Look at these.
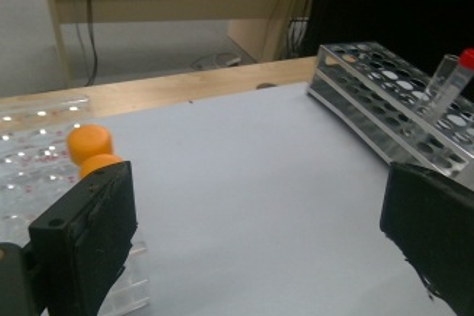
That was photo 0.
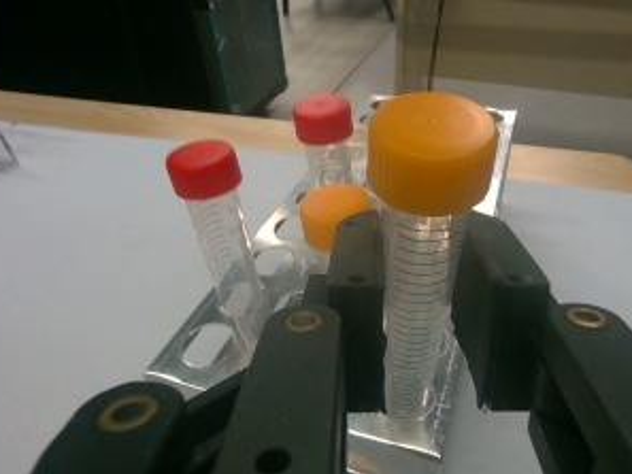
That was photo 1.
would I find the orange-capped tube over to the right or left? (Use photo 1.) right
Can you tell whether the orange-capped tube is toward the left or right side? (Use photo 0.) left
